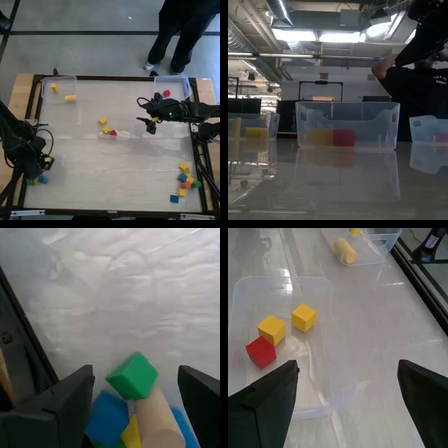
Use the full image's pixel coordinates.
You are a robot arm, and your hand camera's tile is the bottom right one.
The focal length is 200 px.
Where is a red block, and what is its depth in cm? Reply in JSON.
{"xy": [260, 352], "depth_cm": 27.1}
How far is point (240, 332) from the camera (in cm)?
32.5
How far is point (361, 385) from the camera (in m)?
0.303
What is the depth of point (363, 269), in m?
0.473
